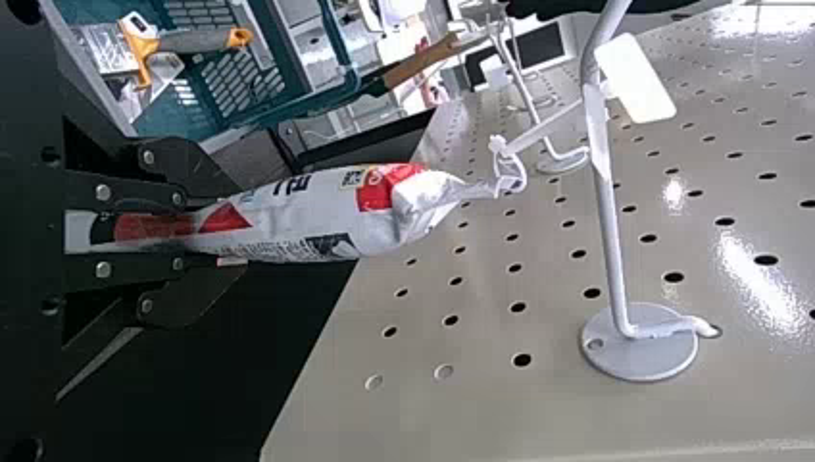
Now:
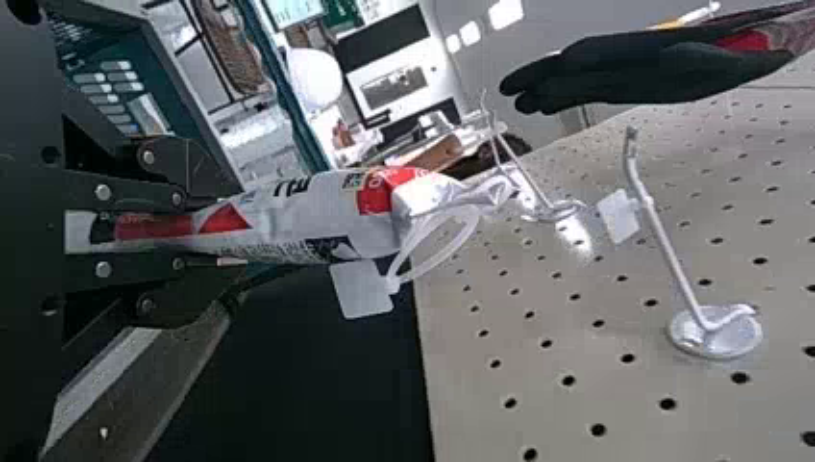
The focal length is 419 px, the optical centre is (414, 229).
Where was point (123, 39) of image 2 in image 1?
out of view
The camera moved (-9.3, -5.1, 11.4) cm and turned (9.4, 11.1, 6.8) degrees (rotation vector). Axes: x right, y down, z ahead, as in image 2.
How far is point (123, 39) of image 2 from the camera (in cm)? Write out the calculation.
In image 1: out of view, so can't triangulate
Estimated depth ≈ 34.0 cm
